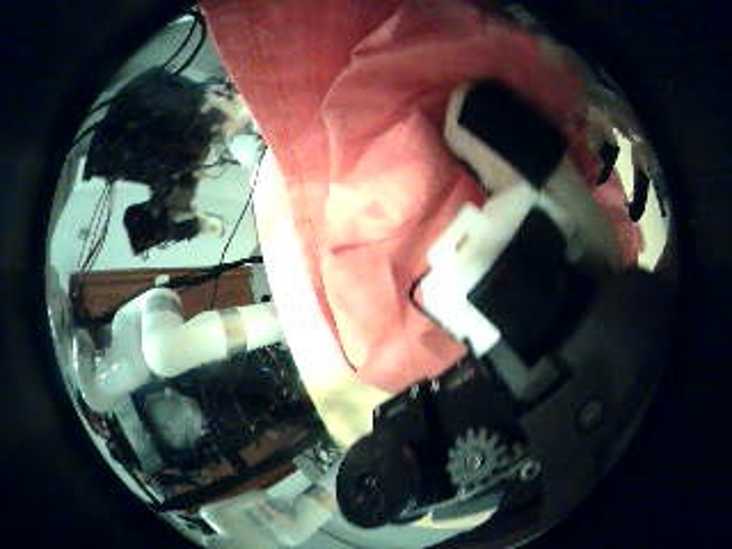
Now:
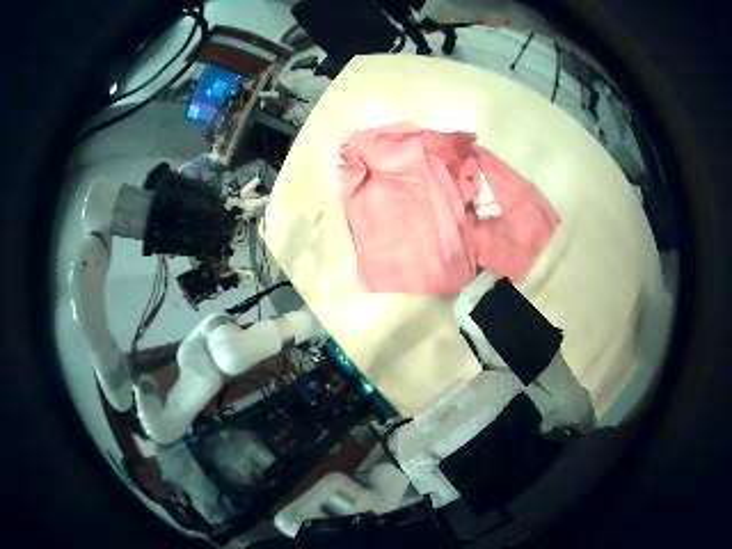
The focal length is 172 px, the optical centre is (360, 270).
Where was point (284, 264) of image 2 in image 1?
[262, 230]
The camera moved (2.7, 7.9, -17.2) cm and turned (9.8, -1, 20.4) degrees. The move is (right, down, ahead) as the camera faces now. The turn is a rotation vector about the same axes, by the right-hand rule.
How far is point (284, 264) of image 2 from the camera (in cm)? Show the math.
Match in image 1: (262, 230)
Lens distortion: too large to triangulate
Depth ≈ 54.2 cm
